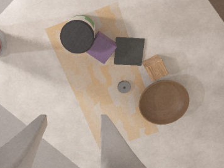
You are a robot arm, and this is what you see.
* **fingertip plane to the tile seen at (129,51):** 37.9 centimeters
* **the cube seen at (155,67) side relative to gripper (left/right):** right
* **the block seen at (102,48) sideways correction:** right 2.6 centimeters
